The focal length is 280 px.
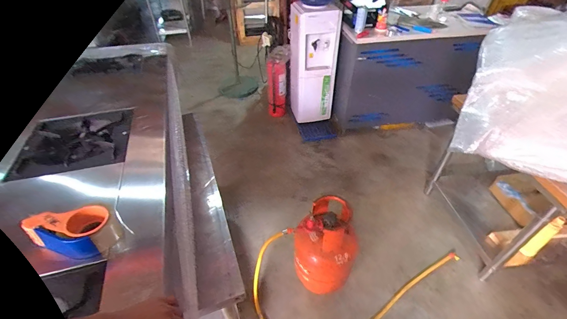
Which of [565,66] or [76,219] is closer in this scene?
[76,219]

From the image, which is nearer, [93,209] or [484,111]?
[93,209]

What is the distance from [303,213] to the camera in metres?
2.022

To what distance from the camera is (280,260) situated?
179.5cm

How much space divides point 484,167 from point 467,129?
1380mm

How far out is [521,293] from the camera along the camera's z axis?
60.72 inches

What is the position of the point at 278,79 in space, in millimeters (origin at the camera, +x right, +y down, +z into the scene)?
(-50, -790, 2760)

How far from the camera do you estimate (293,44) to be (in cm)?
254.7

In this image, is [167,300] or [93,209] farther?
[93,209]

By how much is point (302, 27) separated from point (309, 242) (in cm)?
161.4

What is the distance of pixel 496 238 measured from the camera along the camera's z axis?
5.296 feet

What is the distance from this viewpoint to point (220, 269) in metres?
0.875

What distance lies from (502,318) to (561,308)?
0.881ft

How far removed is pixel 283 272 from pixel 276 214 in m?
0.453

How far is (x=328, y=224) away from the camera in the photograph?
129.5 cm

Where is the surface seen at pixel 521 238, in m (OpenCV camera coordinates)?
(1.142, 0.381, 1.345)

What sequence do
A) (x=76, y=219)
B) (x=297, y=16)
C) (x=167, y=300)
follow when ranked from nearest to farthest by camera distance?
(x=167, y=300) → (x=76, y=219) → (x=297, y=16)

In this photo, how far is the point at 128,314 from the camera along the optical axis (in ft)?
1.520

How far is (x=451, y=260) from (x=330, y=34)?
181.0 centimetres

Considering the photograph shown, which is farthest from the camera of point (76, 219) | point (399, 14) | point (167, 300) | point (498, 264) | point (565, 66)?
point (399, 14)

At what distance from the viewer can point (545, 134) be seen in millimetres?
1068

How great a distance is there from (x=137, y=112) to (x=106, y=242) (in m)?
0.619

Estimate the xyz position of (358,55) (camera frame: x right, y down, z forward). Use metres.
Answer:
(0.584, -0.813, 2.199)
